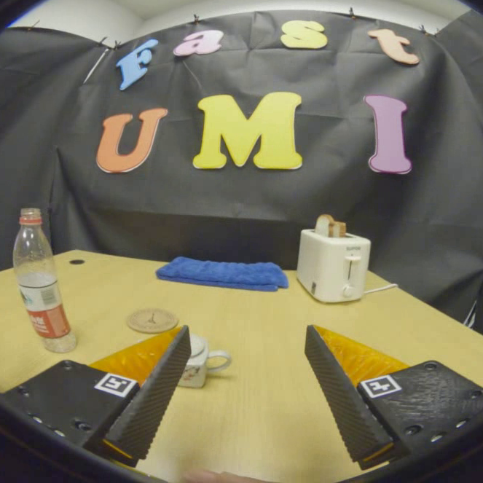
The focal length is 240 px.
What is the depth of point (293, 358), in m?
0.317
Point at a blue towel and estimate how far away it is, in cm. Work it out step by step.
Location: (261, 276)
Edges: (157, 269), (286, 278)
Size in pixels = sqrt((286 - 157)^2 + (278 - 269)^2) = 129 px
True size ≈ 37.6 cm
Distance = focal length * true size / size in pixels = 240 * 37.6 / 129 = 70.0 cm
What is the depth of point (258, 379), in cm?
26.7
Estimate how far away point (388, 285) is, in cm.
62.3
